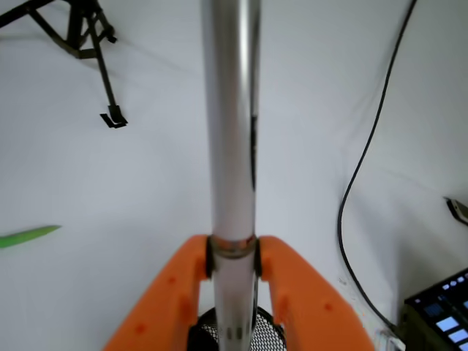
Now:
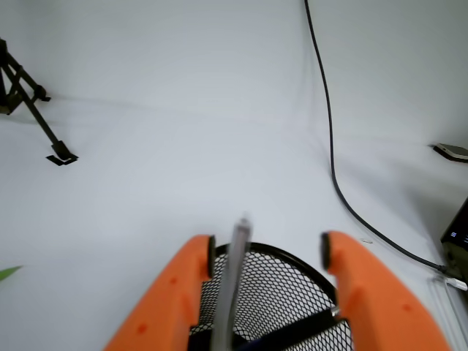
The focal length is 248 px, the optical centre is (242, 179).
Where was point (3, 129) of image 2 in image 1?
[66, 68]
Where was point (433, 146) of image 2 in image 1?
[447, 200]
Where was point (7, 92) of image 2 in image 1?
[82, 34]
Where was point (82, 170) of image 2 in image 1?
[129, 137]
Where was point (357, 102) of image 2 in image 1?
[399, 139]
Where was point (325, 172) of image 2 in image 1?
[336, 200]
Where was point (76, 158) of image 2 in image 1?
[125, 123]
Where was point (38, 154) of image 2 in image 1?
[94, 109]
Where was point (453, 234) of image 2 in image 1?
[417, 300]
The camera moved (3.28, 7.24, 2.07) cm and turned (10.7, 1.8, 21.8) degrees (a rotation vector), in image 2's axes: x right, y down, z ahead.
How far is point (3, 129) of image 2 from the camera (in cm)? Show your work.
In image 1: (66, 68)
Lens distortion: small
With the camera's turn undone = (66, 68) rotated by (-10.7, -1.8, -21.8) degrees = (41, 189)
Disparity in y = 189 − 129 = 60 px
Pixels from centre = 189 − 179 = 10 px
Depth = (focal length × move down − pixels from centre × move ahead) ÷ disparity = (248 × 7.24 − 10 × 2.07) ÷ 60 = (1795.52 − 20.7) ÷ 60 = 1774.82 ÷ 60 = 29.6 cm
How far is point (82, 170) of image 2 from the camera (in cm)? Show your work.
In image 1: (129, 137)
Lens distortion: small
With the camera's turn undone = (129, 137) rotated by (-10.7, -1.8, -21.8) degrees = (120, 229)
Disparity in y = 229 − 170 = 59 px
Pixels from centre = 229 − 179 = 50 px
Depth = (focal length × move down − pixels from centre × move ahead) ÷ disparity = (248 × 7.24 − 50 × 2.07) ÷ 59 = (1795.52 − 103.5) ÷ 59 = 1692.02 ÷ 59 = 28.7 cm
